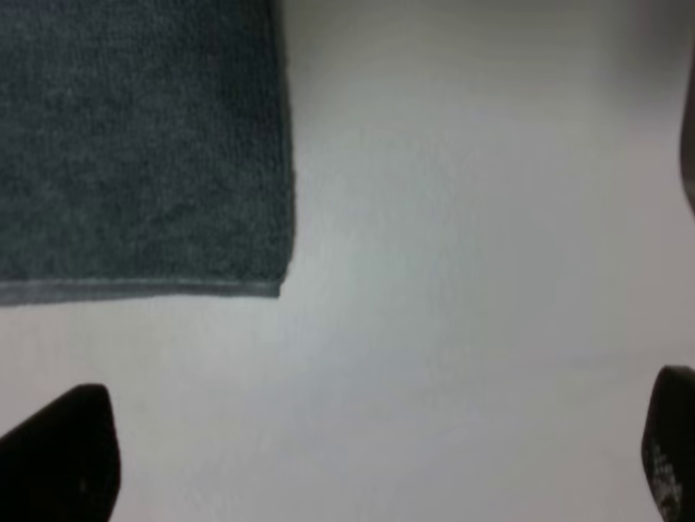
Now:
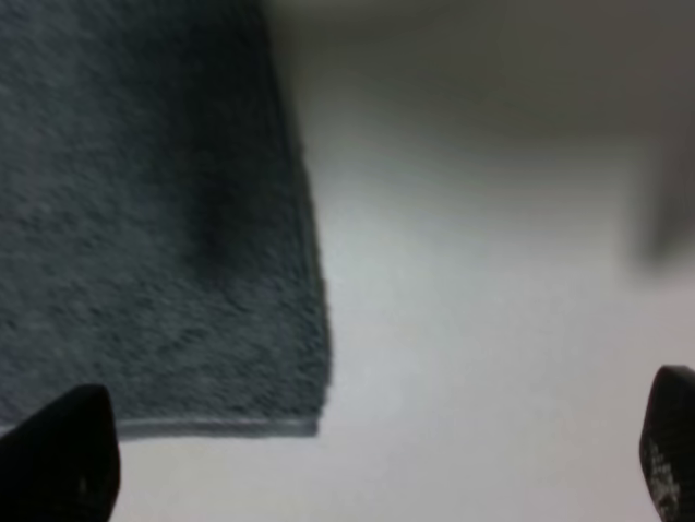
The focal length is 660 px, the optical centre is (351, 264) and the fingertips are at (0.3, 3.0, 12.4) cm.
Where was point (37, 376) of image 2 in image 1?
[44, 238]
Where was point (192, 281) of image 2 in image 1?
[187, 163]
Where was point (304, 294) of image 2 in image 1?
[279, 180]
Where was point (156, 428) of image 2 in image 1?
[145, 287]
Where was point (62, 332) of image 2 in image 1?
[71, 201]
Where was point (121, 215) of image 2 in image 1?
[133, 103]
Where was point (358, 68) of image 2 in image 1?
out of view
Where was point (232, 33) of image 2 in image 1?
out of view
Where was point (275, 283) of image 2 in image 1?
[256, 168]
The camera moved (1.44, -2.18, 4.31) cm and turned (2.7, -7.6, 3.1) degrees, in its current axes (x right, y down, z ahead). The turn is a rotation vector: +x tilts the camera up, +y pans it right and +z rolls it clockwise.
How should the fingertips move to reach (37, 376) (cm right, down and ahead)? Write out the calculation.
Same point in image 1: (44, 238)
Lens distortion: small
With the camera's turn undone = (44, 238) rotated by (-2.7, 7.6, -3.1) degrees = (145, 283)
Disparity in x = 145 − 37 = 108 px
Pixels from centre = 145 − 351 = -206 px
Depth = (focal length × move right − pixels from centre × move ahead) ÷ disparity = (660 × 1.44 − (-206) × 4.31) ÷ 108 = (950.4 − (-887.86)) ÷ 108 = 1838.26 ÷ 108 = 17.0 cm
Right of the camera = (x − centre x) × depth ÷ focal length = (37 − 351) × 17.0 ÷ 660 = -8.1 cm
Down from the camera = (y − centre y) × depth ÷ focal length = (376 − 264) × 17.0 ÷ 660 = 2.9 cm
From the fingertips = (right, down, depth) − fingertips = (-8.1, 2.9, 17.0) − (0.3, 3.0, 12.4) = (-8.4, -0.1, 4.6) cm
Between the fingers? no
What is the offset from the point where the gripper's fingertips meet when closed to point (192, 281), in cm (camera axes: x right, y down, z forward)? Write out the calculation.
Same point in image 1: (187, 163)
Lens distortion: small
With the camera's turn undone = (187, 163) rotated by (-2.7, 7.6, -3.1) degrees = (274, 203)
Disparity in x = 274 − 192 = 82 px
Pixels from centre = 274 − 351 = -77 px
Depth = (focal length × move right − pixels from centre × move ahead) ÷ disparity = (660 × 1.44 − (-77) × 4.31) ÷ 82 = (950.4 − (-331.87)) ÷ 82 = 1282.27 ÷ 82 = 15.6 cm
Right of the camera = (x − centre x) × depth ÷ focal length = (192 − 351) × 15.6 ÷ 660 = -3.8 cm
Down from the camera = (y − centre y) × depth ÷ focal length = (281 − 264) × 15.6 ÷ 660 = 0.4 cm
From the fingertips = (right, down, depth) − fingertips = (-3.8, 0.4, 15.6) − (0.3, 3.0, 12.4) = (-4.1, -2.6, 3.2) cm
Between the fingers? no
